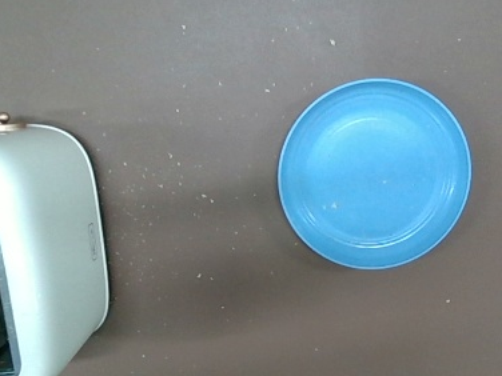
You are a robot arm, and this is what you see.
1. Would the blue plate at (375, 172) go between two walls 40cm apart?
Yes.
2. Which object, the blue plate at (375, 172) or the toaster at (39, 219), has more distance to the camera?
blue plate
